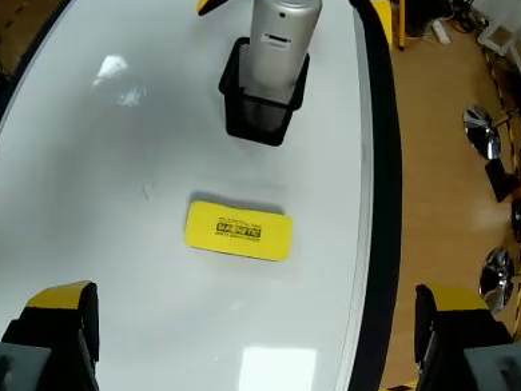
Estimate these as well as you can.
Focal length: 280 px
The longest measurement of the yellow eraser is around 108 mm.
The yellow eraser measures 47 mm across.
